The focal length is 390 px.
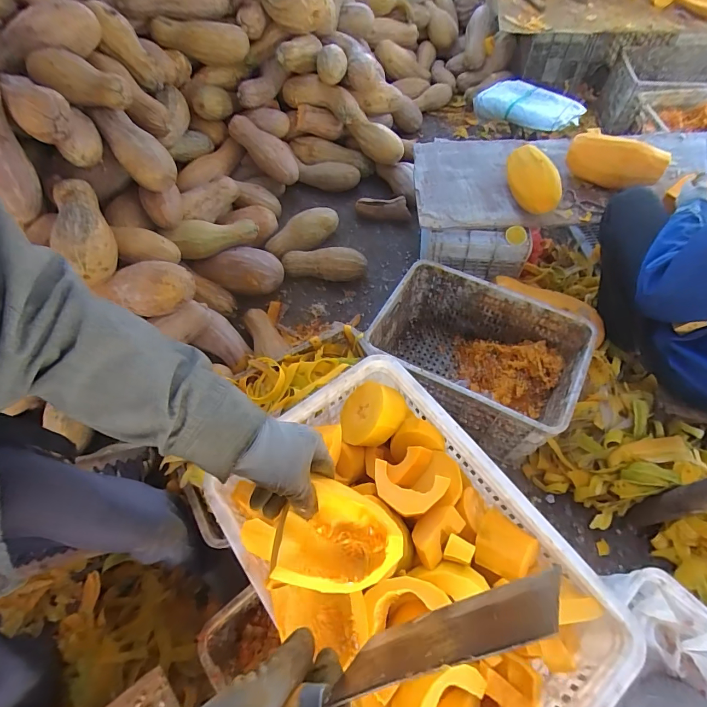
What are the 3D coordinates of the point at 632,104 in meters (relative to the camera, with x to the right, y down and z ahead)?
(1.270, -1.135, 1.778)

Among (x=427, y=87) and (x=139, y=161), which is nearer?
(x=139, y=161)

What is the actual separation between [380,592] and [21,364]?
1.488 ft

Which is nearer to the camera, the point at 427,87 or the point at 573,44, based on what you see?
the point at 573,44

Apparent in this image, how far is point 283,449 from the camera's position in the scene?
37.5 centimetres

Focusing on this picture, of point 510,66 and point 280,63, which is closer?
point 280,63

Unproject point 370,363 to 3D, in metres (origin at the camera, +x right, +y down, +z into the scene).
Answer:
(0.029, 0.017, 0.678)

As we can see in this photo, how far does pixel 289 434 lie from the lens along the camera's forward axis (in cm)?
39.2

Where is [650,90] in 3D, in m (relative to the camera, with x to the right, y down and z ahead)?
(1.300, -1.150, 1.707)

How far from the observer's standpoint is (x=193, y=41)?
162.6 cm

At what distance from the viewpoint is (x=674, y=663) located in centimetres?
74.9

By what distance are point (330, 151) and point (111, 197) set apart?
3.135 feet

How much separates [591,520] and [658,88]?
6.136 feet

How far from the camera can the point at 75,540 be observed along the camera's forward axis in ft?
1.97

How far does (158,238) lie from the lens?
124.8 cm

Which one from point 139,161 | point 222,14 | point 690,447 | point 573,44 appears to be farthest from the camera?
point 573,44

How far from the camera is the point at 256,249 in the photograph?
151.6 cm

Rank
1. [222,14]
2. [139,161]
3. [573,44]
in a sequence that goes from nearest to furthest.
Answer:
[139,161]
[222,14]
[573,44]

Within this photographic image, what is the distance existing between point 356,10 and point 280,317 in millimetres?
1408

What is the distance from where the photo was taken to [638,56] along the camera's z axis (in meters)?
1.91

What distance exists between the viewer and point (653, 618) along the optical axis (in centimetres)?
76.4

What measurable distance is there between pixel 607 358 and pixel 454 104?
66.91 inches

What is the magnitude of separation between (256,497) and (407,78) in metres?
2.29
